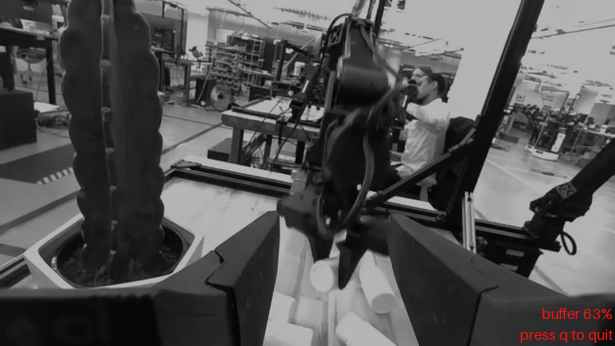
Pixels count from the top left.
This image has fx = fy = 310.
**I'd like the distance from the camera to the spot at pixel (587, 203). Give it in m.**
0.7 m

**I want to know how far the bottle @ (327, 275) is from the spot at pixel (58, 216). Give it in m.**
2.3 m

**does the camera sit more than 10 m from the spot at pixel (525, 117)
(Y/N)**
N

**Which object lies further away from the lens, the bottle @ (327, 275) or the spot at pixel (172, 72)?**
the spot at pixel (172, 72)

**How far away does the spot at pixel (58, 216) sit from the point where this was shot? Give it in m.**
2.0 m

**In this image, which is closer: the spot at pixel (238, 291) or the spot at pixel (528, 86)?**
the spot at pixel (238, 291)

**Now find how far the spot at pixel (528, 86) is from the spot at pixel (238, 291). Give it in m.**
6.2 m

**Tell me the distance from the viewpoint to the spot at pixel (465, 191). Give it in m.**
0.8 m

